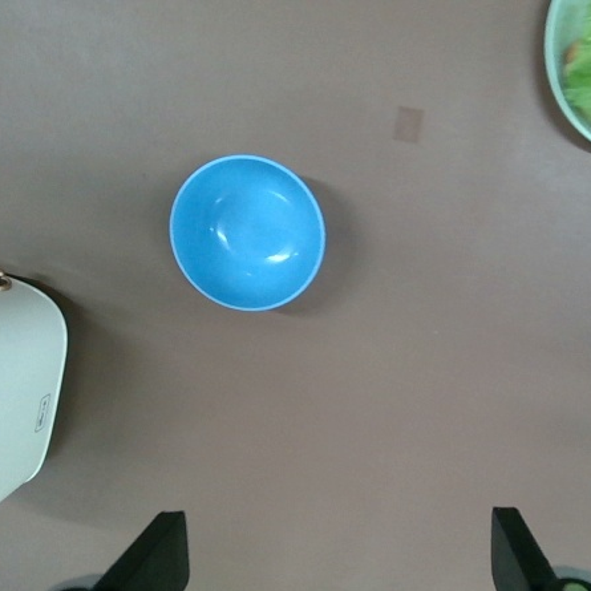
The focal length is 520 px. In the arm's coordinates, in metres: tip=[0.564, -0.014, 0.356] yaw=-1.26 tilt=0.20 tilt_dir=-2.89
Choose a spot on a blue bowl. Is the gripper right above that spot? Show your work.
Blue bowl: at (247, 231)
Where the gripper would land: (367, 282)
Gap right in the image ≈ -0.114 m
Gap up in the image ≈ 0.054 m
Image right, in the arm's axes = (cos(yaw), sin(yaw)) = (cos(-1.26), sin(-1.26)) = (0.306, -0.952)
Image up, in the arm's axes = (-sin(yaw), cos(yaw)) = (0.952, 0.306)
Move = gap right * image right + gap up * image up = -0.114 * (0.306, -0.952) + 0.054 * (0.952, 0.306) = (0.017, 0.125) m
Target = tip + move = (0.564, -0.014) + (0.017, 0.125) = (0.581, 0.111) m
Length of the move = sqrt(0.017^2 + 0.125^2) = 0.126 m
Lined up (within 0.02 m)? 0.126 >= 0.02, so no
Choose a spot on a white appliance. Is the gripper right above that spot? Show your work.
White appliance: at (5, 328)
Where the gripper would land: (367, 282)
Gap right in the image ≈ -0.313 m
Gap up in the image ≈ -0.015 m
Image right, in the arm's axes = (cos(yaw), sin(yaw)) = (cos(-1.26), sin(-1.26)) = (0.306, -0.952)
Image up, in the arm's axes = (-sin(yaw), cos(yaw)) = (0.952, 0.306)
Move = gap right * image right + gap up * image up = -0.313 * (0.306, -0.952) + (-0.015) * (0.952, 0.306) = (-0.110, 0.293) m
Target = tip + move = (0.564, -0.014) + (-0.110, 0.293) = (0.454, 0.279) m
Length of the move = sqrt((-0.110)^2 + 0.293^2) = 0.313 m
Lined up (within 0.02 m)? 0.313 >= 0.02, so no
